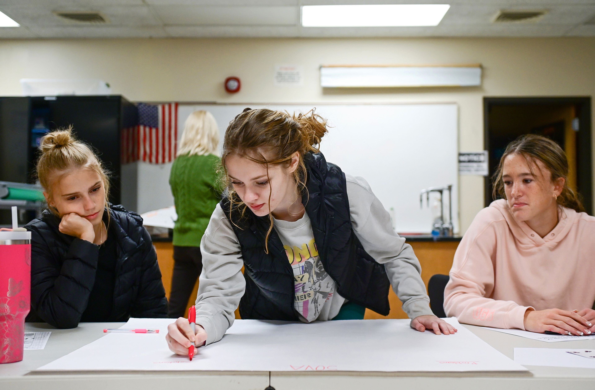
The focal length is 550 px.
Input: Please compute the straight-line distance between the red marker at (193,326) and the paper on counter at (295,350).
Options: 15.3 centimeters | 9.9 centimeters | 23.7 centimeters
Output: 23.7 centimeters
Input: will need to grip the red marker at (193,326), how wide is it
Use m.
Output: 0.011 meters
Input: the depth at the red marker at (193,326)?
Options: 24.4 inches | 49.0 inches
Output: 49.0 inches
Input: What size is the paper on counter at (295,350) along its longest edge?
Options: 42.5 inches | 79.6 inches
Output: 42.5 inches
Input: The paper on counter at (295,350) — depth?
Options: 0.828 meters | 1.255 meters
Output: 1.255 meters
